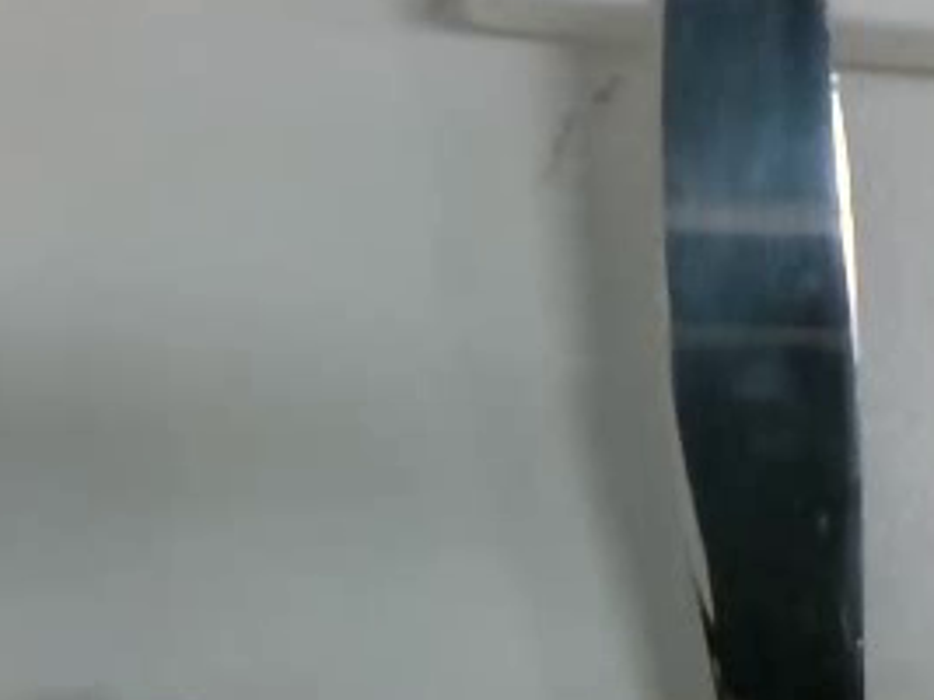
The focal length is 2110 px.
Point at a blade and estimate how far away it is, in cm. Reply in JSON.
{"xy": [750, 106], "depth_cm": 19.2}
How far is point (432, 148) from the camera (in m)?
0.208
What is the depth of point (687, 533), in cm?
20.3
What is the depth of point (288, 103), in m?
0.209
